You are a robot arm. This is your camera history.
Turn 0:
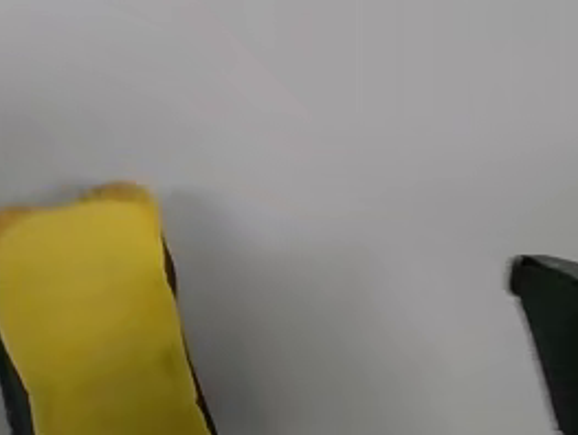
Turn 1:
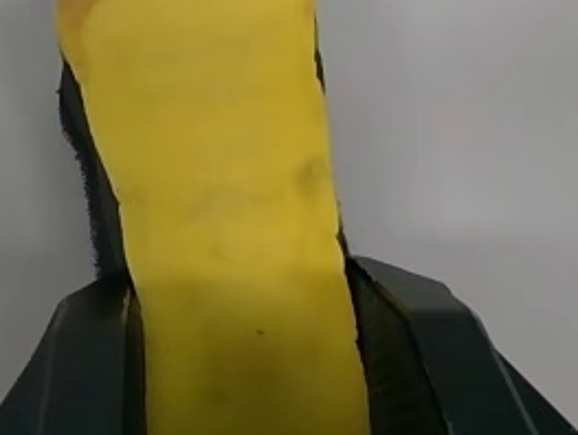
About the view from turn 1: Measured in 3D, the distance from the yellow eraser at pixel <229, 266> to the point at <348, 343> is 0.6 inches.
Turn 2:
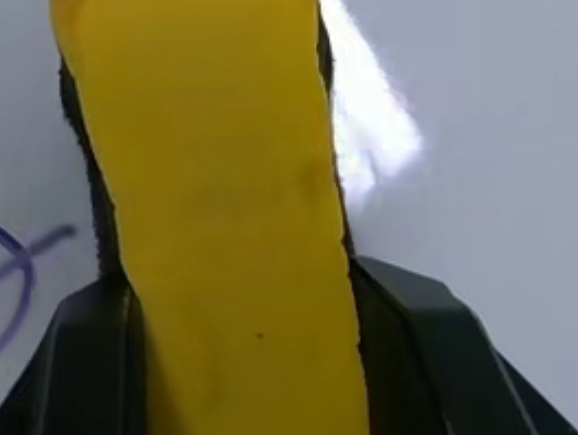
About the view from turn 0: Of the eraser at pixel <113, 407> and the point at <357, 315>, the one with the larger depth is the point at <357, 315>.
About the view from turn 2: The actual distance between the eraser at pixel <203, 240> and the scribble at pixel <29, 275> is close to 1.9 inches.
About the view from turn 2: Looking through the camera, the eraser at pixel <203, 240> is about 3.5 inches away.
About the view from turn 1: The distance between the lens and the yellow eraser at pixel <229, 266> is 3.5 inches.
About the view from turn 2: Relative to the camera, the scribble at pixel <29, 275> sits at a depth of 4.9 inches.
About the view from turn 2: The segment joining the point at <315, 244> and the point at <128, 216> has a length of 0.8 inches.
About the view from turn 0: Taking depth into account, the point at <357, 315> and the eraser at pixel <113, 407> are 2.3 inches apart.
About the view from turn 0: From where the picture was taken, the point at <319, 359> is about 6.8 inches away.
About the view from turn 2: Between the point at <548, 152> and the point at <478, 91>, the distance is 0.5 inches.
